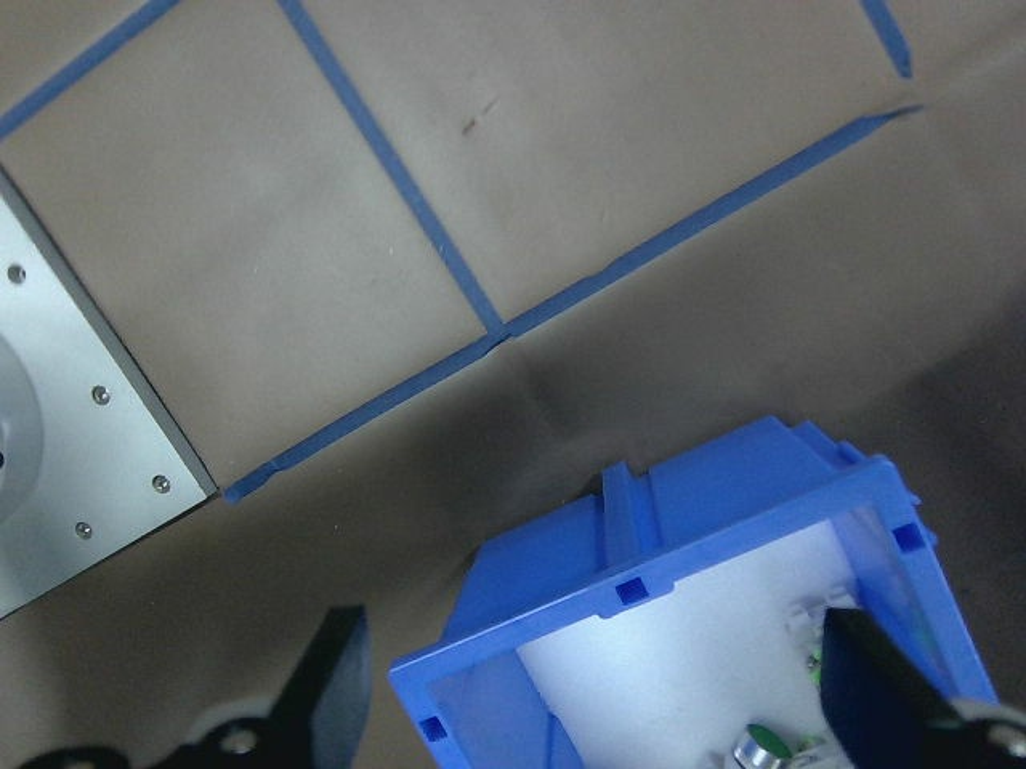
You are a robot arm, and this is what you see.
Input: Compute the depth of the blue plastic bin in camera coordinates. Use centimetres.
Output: 26.7 cm
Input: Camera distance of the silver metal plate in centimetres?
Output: 42.9 cm
